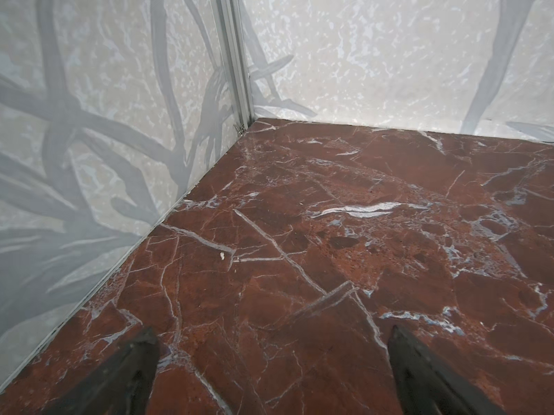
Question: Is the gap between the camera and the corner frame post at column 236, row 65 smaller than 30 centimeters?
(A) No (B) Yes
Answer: A

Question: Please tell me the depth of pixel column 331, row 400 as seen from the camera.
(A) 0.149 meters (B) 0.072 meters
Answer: A

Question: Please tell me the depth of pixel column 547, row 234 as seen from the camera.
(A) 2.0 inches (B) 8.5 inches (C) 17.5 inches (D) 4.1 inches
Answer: B

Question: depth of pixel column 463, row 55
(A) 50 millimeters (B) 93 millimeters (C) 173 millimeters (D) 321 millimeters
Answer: D

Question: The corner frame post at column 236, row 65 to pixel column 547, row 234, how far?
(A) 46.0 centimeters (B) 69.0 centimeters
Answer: A

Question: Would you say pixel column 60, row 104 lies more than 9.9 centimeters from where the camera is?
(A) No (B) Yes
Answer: B

